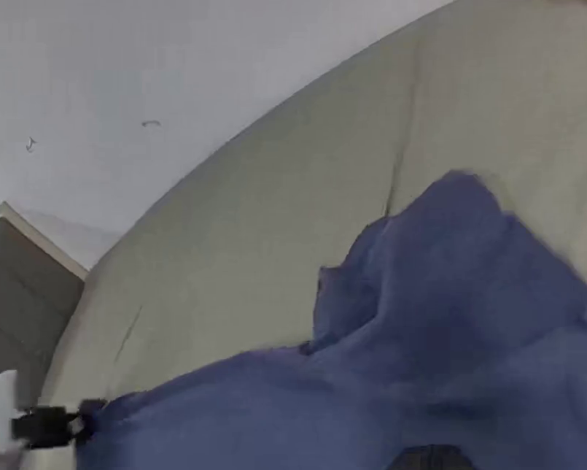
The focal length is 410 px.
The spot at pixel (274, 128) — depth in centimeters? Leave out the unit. 81.8
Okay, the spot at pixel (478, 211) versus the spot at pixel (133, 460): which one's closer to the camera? spot at pixel (478, 211)
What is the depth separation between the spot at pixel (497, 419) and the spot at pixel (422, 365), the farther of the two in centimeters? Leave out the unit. 5.6
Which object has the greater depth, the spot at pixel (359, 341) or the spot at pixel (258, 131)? spot at pixel (258, 131)
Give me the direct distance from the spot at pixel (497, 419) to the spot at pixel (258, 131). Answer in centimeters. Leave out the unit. 79.1
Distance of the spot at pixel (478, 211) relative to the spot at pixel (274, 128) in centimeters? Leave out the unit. 59.0
